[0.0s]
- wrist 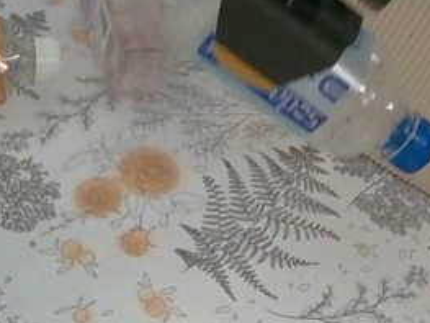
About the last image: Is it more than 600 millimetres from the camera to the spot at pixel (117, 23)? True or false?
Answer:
False.
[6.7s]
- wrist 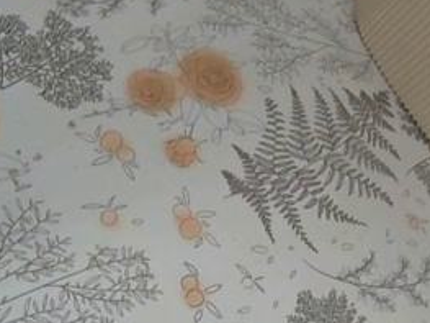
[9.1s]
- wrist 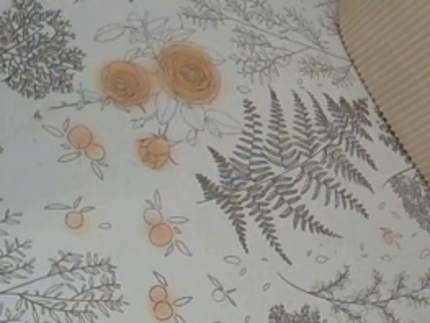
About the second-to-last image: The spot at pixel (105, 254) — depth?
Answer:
The photo places the spot at pixel (105, 254) at a depth of 317 millimetres.
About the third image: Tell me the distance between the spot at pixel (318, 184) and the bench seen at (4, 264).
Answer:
The distance of the spot at pixel (318, 184) from the bench seen at (4, 264) is about 187 millimetres.
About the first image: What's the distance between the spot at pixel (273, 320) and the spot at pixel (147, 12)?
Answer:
The estimated distance from the spot at pixel (147, 12) to the spot at pixel (273, 320) is 219 millimetres.
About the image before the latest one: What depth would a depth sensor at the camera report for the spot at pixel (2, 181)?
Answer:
The z-distance from the camera to the spot at pixel (2, 181) is 312 millimetres.
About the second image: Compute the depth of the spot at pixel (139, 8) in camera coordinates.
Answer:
Measured from the camera, the spot at pixel (139, 8) is 390 millimetres away.
